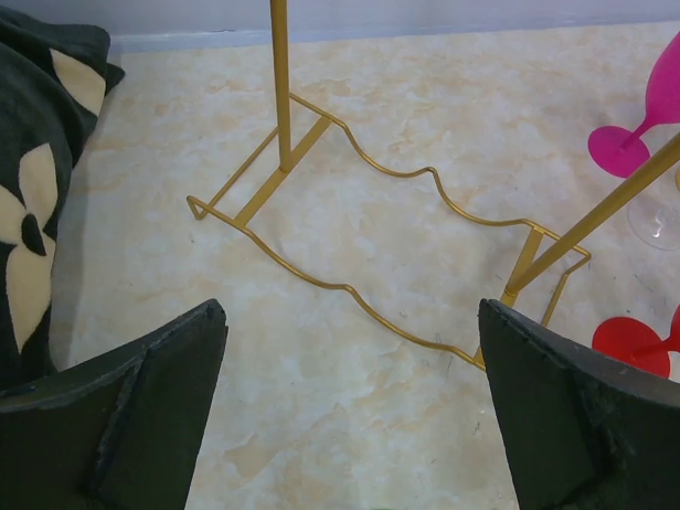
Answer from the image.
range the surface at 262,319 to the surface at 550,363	12.6 inches
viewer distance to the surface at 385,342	15.3 inches
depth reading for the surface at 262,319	15.4 inches
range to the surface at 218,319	5.6 inches
